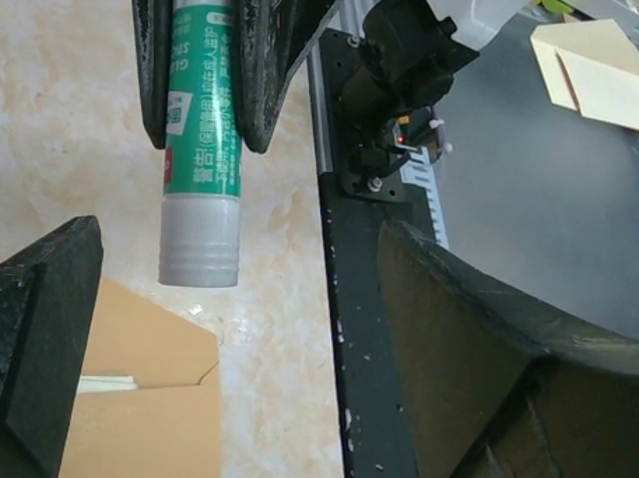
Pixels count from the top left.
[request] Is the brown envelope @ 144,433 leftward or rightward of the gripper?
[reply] left
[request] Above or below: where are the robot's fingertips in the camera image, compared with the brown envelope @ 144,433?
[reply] Above.
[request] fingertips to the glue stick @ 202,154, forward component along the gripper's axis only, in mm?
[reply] 13
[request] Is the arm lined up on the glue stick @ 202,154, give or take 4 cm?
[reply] Yes.
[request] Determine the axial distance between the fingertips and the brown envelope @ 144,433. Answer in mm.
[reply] 30
